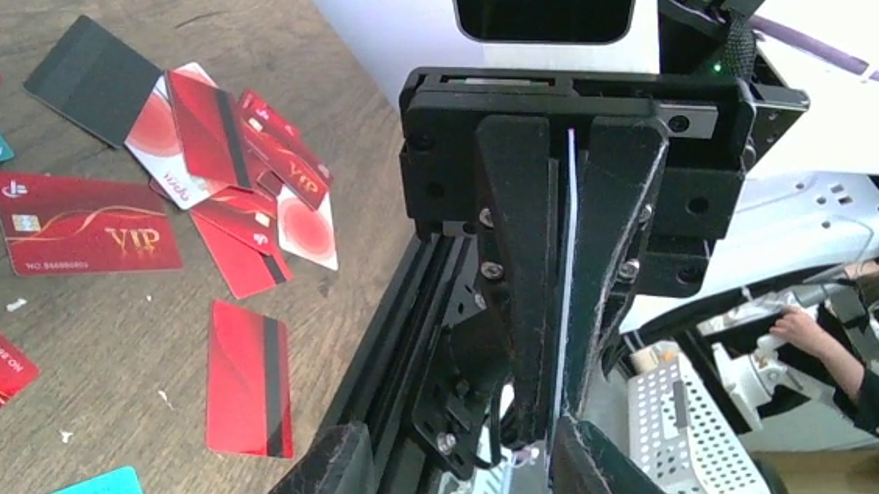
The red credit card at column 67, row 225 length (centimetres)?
~8.3 cm.
